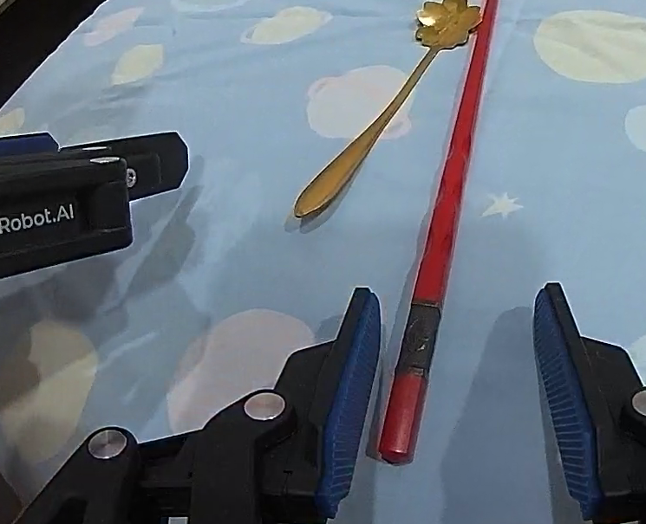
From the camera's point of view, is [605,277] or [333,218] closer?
[605,277]

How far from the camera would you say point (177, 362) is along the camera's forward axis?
156mm

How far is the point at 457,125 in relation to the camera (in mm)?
168

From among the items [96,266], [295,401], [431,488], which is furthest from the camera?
[96,266]

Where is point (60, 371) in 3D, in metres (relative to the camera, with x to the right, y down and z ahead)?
(-0.093, 0.040, 0.169)

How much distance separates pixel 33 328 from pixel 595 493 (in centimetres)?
19.2

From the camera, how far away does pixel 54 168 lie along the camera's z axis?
0.353ft

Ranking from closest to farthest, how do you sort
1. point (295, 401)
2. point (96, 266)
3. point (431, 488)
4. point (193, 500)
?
point (193, 500) < point (295, 401) < point (431, 488) < point (96, 266)

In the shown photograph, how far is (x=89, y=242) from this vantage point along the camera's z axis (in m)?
0.114

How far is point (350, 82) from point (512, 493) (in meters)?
0.159

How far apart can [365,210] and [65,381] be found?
118 mm

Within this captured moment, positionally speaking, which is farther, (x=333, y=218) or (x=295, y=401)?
(x=333, y=218)

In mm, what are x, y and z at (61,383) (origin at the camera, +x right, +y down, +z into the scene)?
(-91, 44, 166)

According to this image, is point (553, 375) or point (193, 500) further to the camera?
point (553, 375)

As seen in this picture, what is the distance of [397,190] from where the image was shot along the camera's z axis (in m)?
0.163

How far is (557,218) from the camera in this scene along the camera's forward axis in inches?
5.47

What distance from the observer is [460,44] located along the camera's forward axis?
19.6cm

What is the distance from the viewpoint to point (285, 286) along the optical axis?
0.518ft

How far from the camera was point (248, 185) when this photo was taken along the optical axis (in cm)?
18.7

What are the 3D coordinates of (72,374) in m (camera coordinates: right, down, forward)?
(-0.087, 0.040, 0.167)

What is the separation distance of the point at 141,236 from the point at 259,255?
0.054 m

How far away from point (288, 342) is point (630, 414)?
9.4 centimetres

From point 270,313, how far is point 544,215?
0.271 ft
